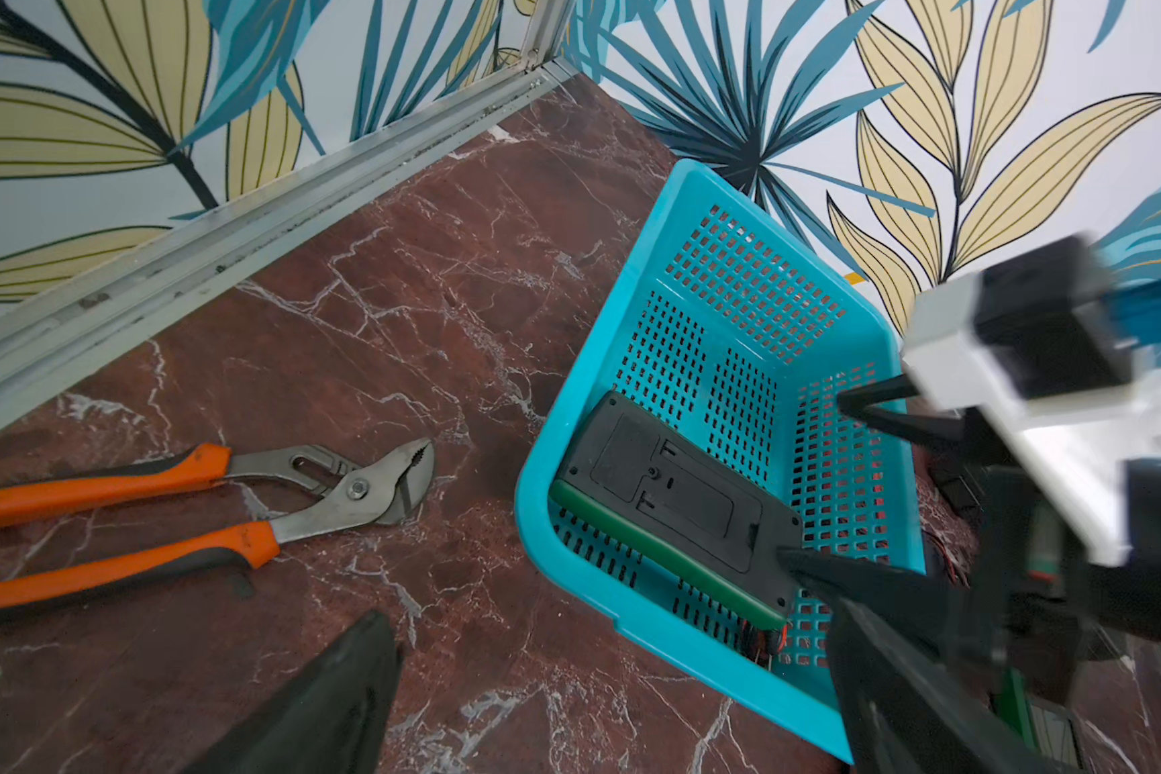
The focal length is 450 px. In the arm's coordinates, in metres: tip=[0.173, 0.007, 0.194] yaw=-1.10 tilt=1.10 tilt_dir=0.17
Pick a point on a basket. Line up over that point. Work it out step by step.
Basket: at (729, 335)
Where the gripper would land: (427, 647)
Gap right in the picture ≈ 0.247 m
Gap up in the picture ≈ 0.268 m
Picture right, in the arm's axes = (cos(yaw), sin(yaw)) = (cos(-1.10), sin(-1.10)) = (0.454, -0.891)
Picture up, in the arm's axes = (-sin(yaw), cos(yaw)) = (0.891, 0.454)
Move = gap right · picture right + gap up · picture up = 0.247 · (0.454, -0.891) + 0.268 · (0.891, 0.454) = (0.351, -0.098) m
New position = tip + move = (0.173, 0.007) + (0.351, -0.098) = (0.524, -0.091) m
Distance to move = √(0.351² + (-0.098)²) = 0.364 m
Lined up before the move (within 0.02 m)? 0.364 ≥ 0.02, so no
